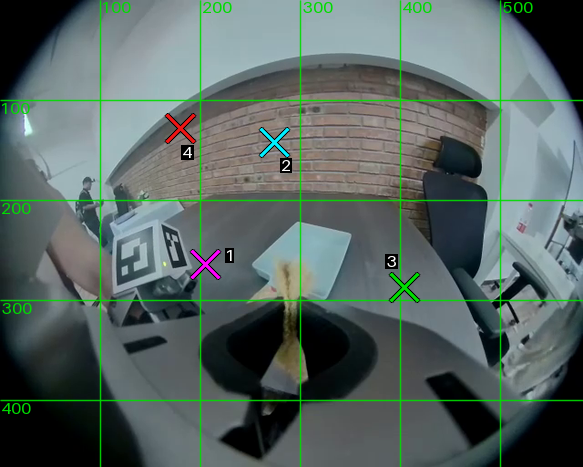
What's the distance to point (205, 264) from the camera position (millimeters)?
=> 326 millimeters.
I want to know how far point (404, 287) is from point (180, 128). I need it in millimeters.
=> 1487 millimeters.
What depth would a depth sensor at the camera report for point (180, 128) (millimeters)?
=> 744 millimeters.
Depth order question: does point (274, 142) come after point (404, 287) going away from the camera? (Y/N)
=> Y.
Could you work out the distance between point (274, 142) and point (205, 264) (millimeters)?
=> 690 millimeters.
